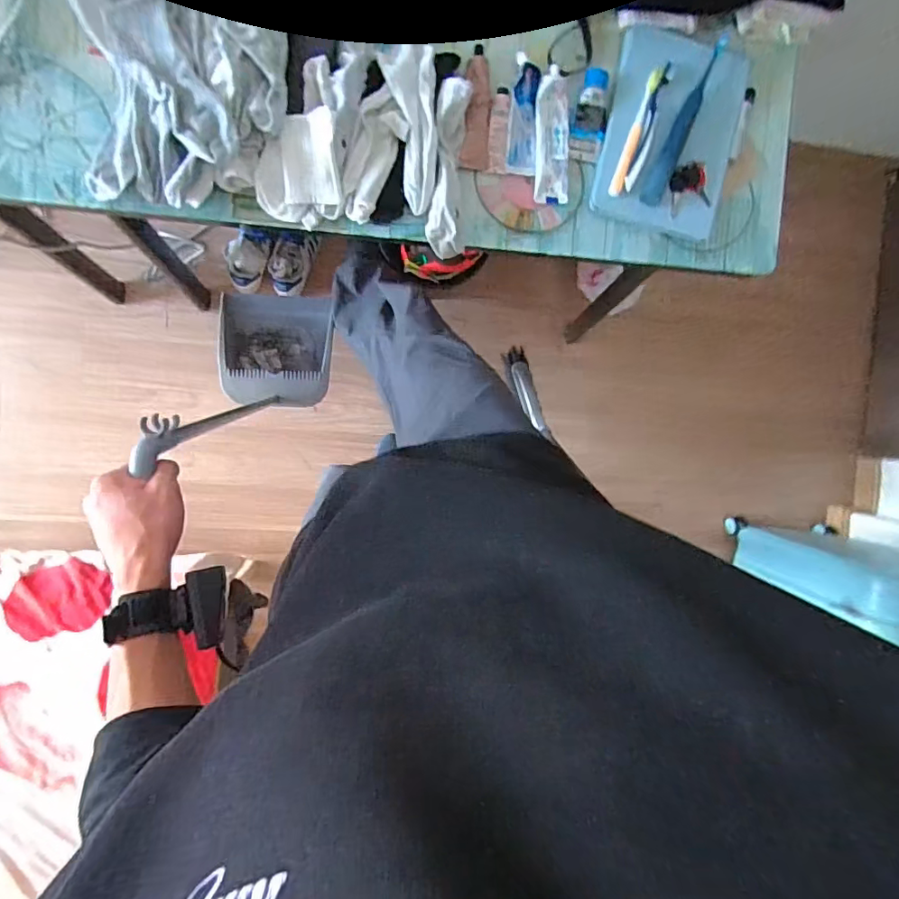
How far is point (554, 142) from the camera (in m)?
0.74
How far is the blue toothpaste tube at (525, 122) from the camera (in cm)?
74.4
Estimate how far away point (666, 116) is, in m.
0.75
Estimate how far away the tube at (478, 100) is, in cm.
73.0
